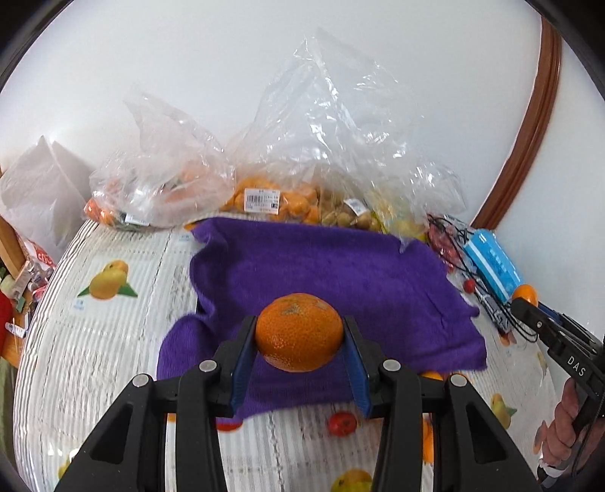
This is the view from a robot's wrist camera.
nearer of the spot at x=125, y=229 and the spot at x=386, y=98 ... The spot at x=125, y=229.
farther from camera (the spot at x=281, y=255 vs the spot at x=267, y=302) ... The spot at x=281, y=255.
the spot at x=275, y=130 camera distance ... 20.9 cm.
